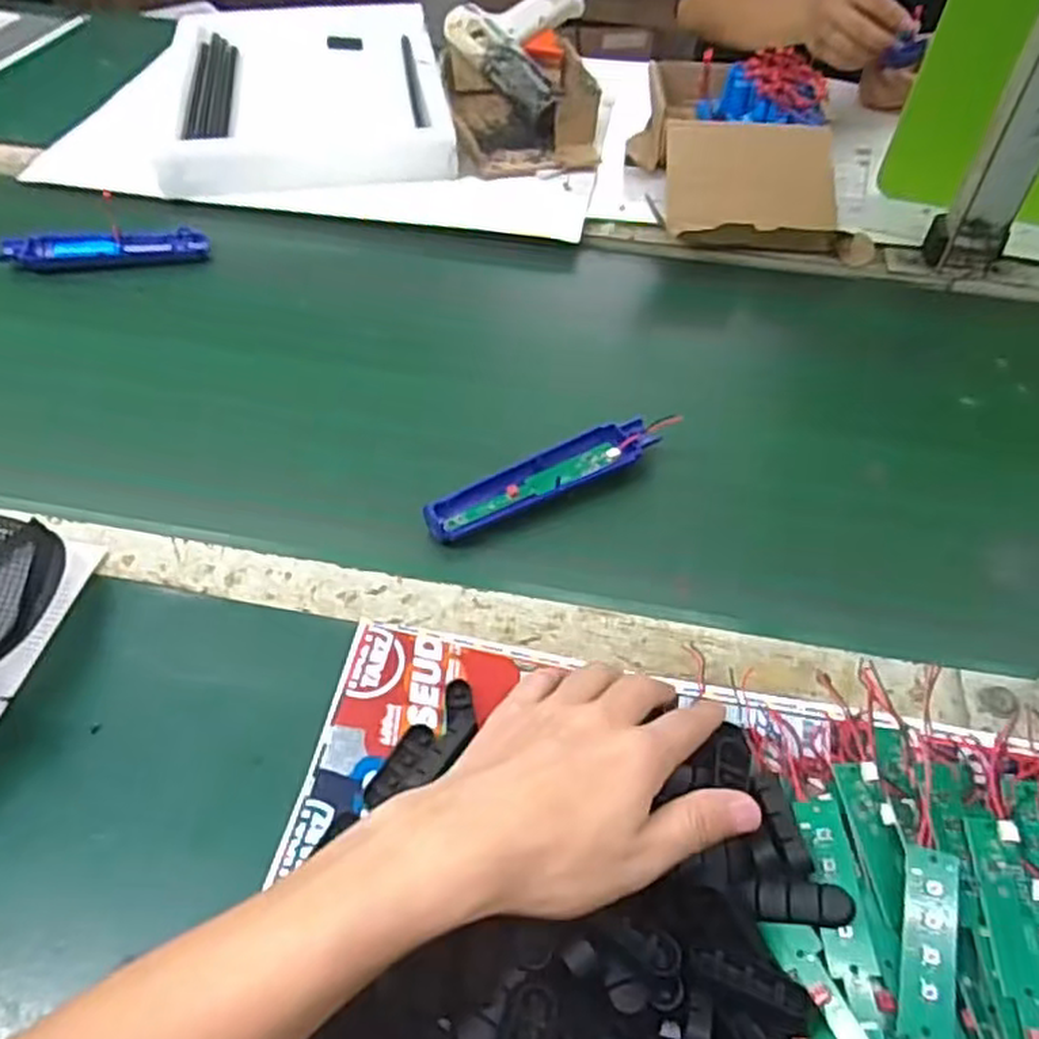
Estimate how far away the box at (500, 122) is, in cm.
85.3
